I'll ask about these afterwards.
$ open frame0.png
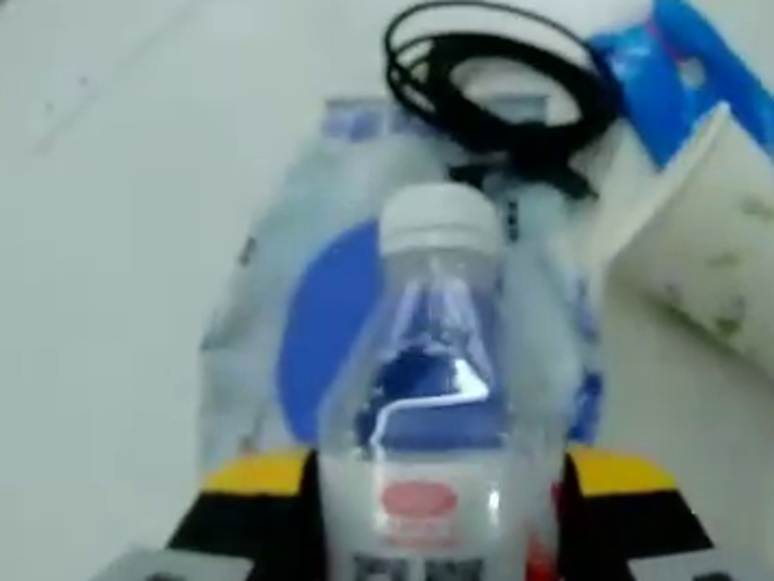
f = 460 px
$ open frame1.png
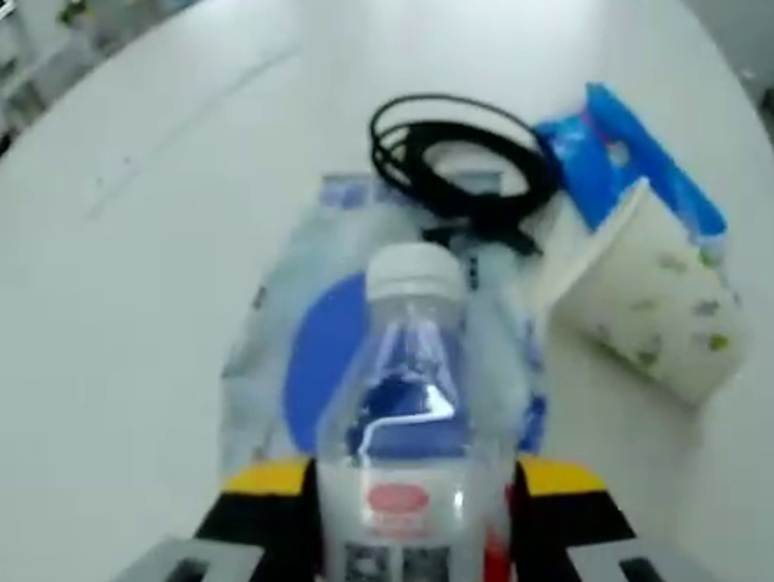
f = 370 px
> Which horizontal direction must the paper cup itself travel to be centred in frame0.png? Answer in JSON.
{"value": "left"}
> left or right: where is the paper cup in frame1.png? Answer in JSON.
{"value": "right"}
